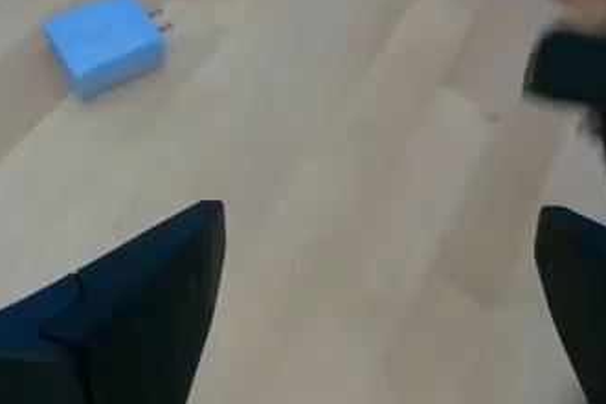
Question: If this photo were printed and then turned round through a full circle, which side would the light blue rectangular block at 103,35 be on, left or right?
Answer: left

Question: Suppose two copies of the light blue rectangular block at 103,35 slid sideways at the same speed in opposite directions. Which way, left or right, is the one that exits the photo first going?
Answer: left

